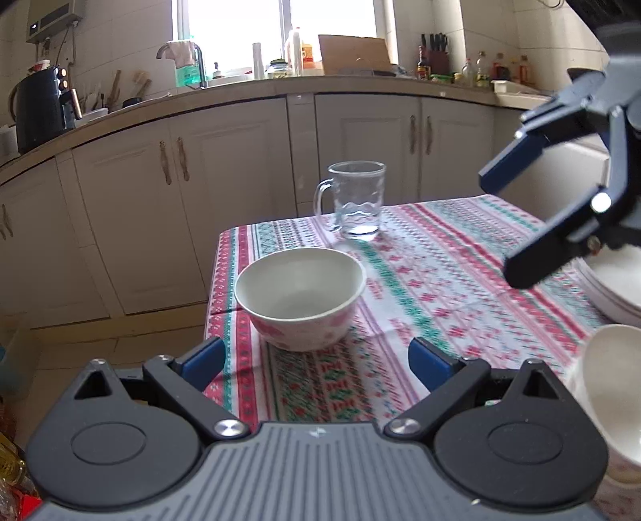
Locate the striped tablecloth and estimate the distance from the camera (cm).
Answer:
(432, 287), 30.2 cm

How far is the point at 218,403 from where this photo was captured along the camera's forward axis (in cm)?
19.8

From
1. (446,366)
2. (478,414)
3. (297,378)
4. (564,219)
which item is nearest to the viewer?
(478,414)

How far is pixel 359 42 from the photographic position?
111.7cm

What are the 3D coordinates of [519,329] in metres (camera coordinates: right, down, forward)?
(0.188, 0.055, 0.228)

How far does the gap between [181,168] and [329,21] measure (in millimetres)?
1095

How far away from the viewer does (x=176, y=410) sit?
0.068 meters

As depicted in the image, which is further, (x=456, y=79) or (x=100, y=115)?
(x=456, y=79)

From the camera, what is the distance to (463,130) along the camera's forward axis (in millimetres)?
951

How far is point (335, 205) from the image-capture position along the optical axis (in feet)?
1.334

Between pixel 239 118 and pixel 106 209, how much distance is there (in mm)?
535

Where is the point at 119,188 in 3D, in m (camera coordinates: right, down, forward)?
(-0.642, -0.263, 0.789)

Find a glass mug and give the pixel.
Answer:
(356, 200)

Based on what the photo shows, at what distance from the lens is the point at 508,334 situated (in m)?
0.226

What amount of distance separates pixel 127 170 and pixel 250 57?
31.95 inches

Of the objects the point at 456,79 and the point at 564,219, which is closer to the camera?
the point at 564,219

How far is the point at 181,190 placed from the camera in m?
0.855

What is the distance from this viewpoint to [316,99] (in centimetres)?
81.2

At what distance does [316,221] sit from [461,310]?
283 mm
